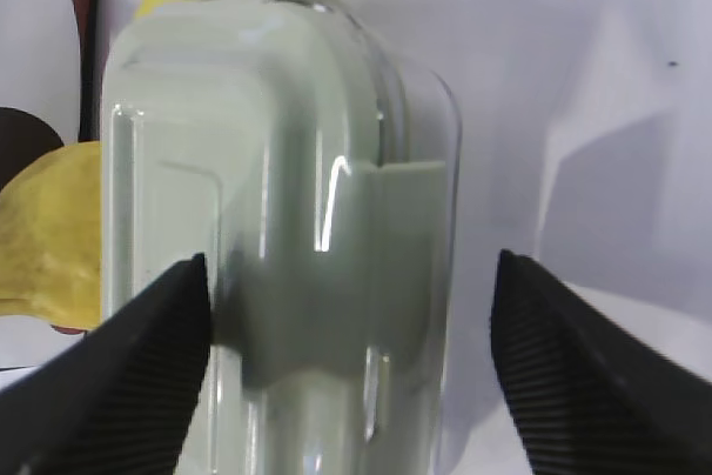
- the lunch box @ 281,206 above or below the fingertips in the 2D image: above
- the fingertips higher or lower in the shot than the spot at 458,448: higher
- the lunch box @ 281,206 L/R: left
